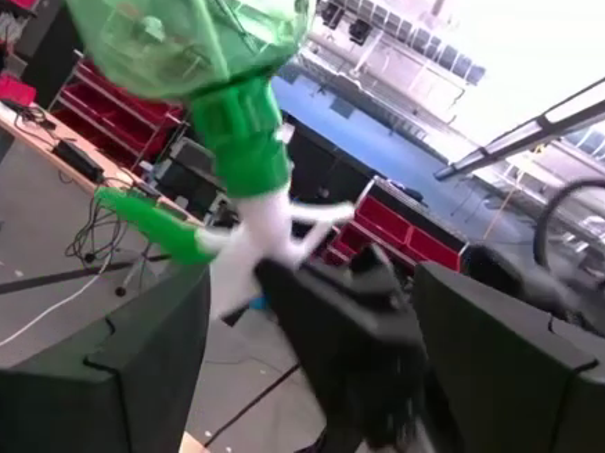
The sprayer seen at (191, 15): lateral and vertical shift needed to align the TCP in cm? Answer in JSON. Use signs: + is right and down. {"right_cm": -3.8, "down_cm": -6.4}
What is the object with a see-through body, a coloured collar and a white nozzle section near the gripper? It is a spray bottle.
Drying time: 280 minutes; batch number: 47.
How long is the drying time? 280 minutes
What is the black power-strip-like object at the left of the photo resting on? It is resting on a wooden-looking table or bench top.
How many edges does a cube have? 12 edges
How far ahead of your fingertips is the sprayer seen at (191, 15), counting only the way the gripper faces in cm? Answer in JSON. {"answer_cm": 6.3}
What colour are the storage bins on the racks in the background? The storage bins are red.
